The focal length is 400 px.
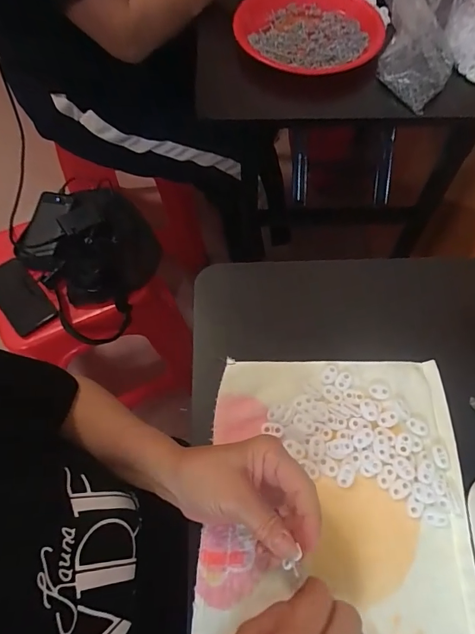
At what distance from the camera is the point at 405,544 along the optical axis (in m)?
0.331

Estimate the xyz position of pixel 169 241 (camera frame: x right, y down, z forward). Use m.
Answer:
(-0.228, -0.251, 1.422)

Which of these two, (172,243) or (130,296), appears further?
(172,243)

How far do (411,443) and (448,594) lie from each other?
127 millimetres

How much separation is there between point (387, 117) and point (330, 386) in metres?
0.444

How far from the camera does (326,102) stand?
0.627 m

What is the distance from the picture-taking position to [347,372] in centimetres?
40.5

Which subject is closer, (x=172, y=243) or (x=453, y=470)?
(x=453, y=470)

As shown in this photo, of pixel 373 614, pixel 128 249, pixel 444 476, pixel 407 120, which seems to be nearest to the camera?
pixel 373 614

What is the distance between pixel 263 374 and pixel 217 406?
2.28 inches

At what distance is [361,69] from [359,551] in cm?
66.9

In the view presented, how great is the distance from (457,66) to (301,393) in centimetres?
60.4

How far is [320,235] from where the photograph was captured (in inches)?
34.06

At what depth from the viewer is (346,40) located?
0.689 m

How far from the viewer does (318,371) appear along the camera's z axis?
0.407m

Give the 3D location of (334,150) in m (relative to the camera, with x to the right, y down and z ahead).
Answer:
(0.167, -0.278, 0.697)

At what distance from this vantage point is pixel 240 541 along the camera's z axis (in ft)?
1.100

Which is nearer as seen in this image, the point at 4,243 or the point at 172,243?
the point at 4,243

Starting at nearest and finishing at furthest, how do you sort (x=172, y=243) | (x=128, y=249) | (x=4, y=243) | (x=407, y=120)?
(x=407, y=120) → (x=128, y=249) → (x=4, y=243) → (x=172, y=243)

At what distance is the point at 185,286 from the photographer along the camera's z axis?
5.049ft

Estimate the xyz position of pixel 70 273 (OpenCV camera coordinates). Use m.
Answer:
(-0.318, -0.079, 0.803)

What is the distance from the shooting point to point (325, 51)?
679 millimetres

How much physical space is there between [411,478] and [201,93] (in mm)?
584
